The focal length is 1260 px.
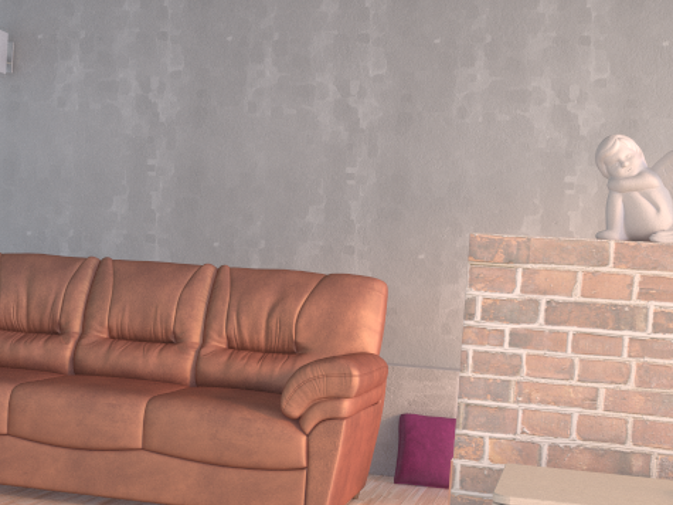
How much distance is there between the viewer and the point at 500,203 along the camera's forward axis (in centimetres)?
618

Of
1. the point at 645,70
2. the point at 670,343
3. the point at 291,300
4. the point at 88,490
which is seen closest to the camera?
the point at 670,343

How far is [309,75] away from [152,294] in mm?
1569

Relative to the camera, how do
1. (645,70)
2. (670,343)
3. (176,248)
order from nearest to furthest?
(670,343) < (645,70) < (176,248)

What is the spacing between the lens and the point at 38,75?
262 inches

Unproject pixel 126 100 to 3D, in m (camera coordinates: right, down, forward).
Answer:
(-1.10, -0.80, 6.56)

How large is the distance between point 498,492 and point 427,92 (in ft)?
14.2

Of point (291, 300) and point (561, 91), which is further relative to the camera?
point (561, 91)

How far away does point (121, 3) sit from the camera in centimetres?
658

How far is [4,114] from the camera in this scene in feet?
22.0

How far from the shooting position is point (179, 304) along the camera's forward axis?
5402 millimetres

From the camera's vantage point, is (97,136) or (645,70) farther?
(97,136)

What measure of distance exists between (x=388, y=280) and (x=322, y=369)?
178 cm

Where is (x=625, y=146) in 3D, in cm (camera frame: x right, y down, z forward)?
(57, -21, 258)

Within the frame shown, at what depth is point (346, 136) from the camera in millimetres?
6337

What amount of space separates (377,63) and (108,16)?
4.77ft

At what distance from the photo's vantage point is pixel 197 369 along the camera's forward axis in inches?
207

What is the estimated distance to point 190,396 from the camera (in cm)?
475

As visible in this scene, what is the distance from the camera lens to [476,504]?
2.54 meters

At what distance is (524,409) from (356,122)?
3931 mm

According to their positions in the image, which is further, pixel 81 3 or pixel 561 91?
pixel 81 3

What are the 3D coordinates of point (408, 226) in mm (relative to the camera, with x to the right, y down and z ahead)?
(351, -126, 6266)

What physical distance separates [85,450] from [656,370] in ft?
9.15
